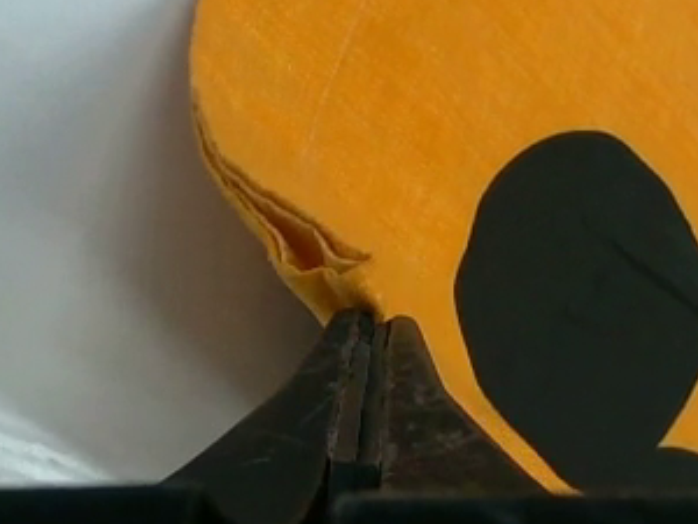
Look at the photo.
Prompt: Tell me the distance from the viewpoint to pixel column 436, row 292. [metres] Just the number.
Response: 0.290

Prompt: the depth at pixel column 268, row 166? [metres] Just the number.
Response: 0.248

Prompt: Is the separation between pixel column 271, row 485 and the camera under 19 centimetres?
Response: yes

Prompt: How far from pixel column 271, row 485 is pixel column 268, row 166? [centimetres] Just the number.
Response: 17.3

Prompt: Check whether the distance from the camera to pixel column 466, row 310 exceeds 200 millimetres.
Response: yes

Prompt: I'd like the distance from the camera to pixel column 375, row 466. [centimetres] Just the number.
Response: 8.6

